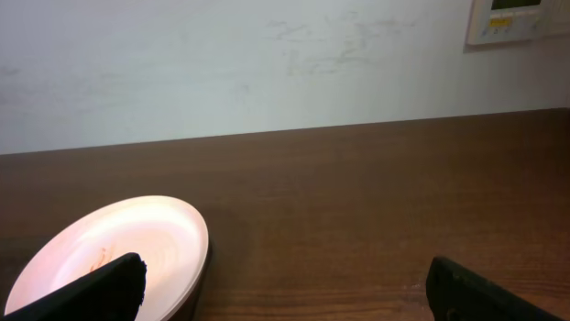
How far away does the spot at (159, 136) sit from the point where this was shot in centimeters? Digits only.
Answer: 63.4
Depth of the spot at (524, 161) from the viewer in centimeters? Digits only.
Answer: 43.7
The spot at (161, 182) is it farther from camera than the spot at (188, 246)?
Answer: yes
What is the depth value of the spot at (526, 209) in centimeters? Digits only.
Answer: 35.0
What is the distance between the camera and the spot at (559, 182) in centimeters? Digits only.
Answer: 38.9
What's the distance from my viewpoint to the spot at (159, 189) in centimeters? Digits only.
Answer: 47.0
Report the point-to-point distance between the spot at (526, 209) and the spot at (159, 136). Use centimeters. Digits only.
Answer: 63.3
